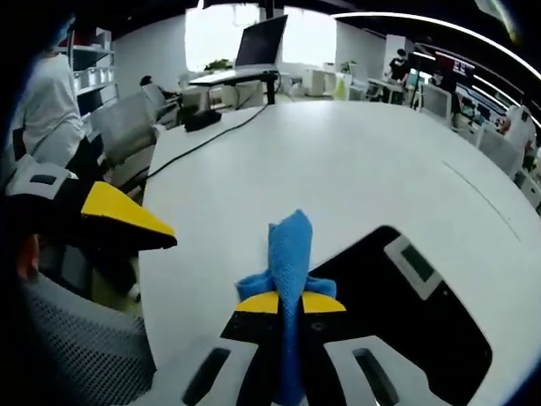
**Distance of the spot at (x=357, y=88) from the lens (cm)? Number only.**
269.0

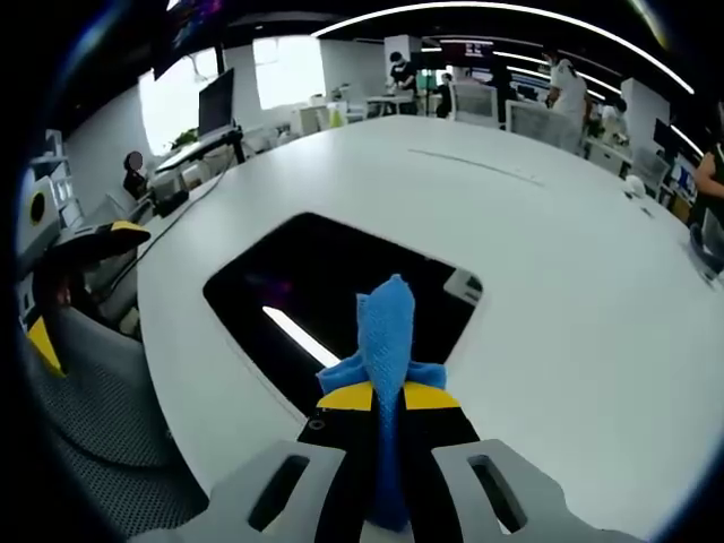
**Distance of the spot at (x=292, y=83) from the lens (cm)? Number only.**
344.0

